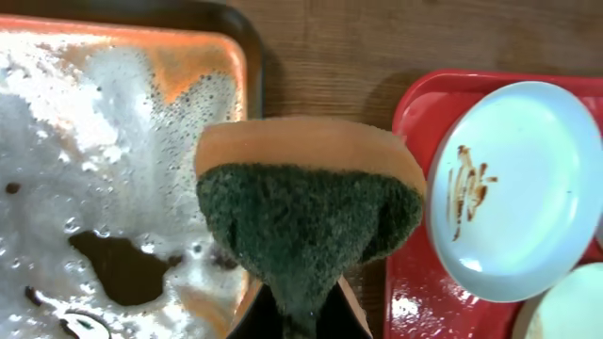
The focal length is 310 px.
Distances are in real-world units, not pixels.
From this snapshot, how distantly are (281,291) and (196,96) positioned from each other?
0.492 feet

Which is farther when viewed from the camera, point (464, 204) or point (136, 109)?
point (464, 204)

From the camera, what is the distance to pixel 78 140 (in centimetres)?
17.5

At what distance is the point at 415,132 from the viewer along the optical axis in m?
0.241

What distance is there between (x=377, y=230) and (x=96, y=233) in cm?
17.9

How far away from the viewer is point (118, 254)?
0.187m

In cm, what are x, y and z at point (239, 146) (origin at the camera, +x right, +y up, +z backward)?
(-1.5, 0.6, -7.3)

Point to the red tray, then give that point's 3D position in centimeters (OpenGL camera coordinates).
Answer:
(414, 273), at (9.4, -8.6, -25.5)

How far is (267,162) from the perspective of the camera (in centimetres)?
7.0

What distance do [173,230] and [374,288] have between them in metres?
0.163

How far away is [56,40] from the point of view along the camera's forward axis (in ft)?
0.545

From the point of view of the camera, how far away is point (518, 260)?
280 mm

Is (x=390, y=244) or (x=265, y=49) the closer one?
(x=390, y=244)

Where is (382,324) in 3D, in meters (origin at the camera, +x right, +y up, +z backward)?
(0.068, -0.129, -0.255)

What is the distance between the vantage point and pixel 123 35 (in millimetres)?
174

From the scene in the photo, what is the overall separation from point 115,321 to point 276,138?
0.635 ft

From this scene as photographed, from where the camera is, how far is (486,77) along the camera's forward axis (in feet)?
0.788

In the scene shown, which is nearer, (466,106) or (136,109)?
(136,109)
